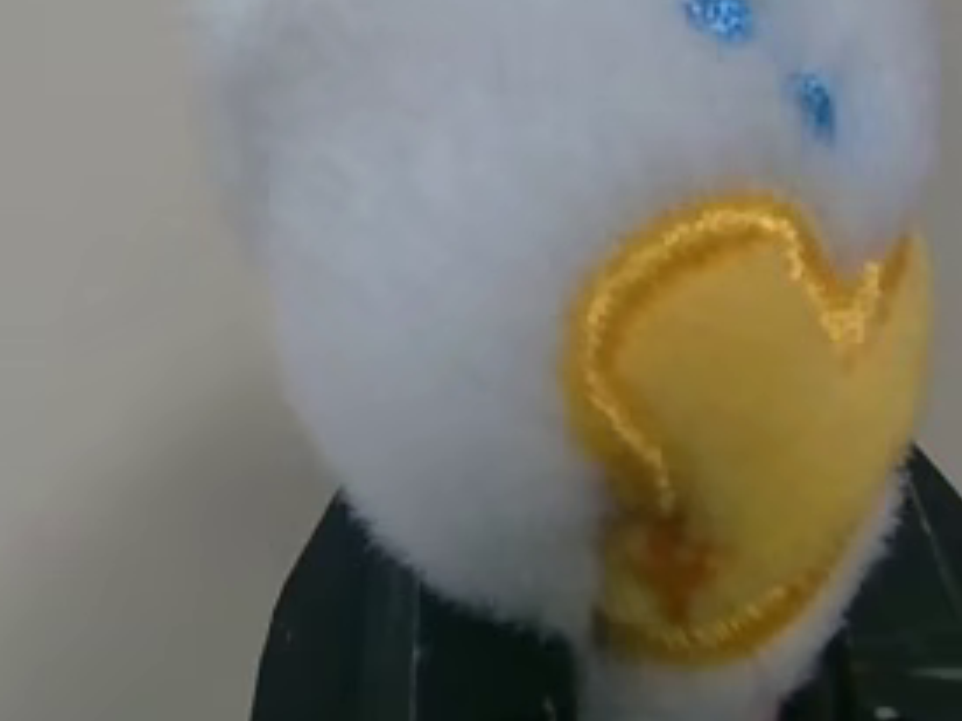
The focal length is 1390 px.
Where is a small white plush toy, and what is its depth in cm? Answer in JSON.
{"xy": [575, 71], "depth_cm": 6.3}
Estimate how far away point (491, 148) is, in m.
0.062
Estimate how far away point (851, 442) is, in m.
0.064
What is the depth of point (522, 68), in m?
0.063
